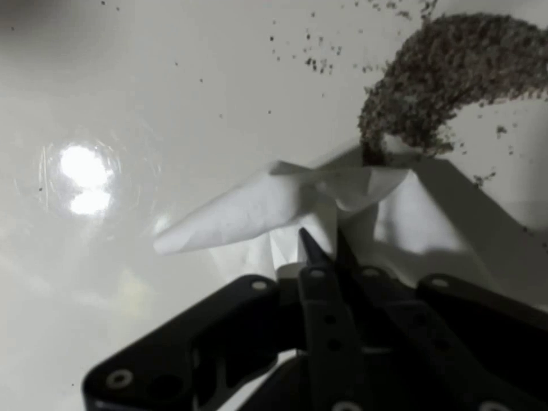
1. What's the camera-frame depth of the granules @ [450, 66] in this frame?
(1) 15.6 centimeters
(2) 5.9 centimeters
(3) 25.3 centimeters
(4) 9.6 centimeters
(1)
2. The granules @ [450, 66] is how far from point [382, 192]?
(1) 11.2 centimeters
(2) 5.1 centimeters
(2)
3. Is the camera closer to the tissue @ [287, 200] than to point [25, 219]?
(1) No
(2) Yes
(2)
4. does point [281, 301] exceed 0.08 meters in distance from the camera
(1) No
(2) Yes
(2)
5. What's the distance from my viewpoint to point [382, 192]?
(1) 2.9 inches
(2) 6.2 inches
(2)
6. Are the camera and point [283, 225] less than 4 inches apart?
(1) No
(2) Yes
(1)
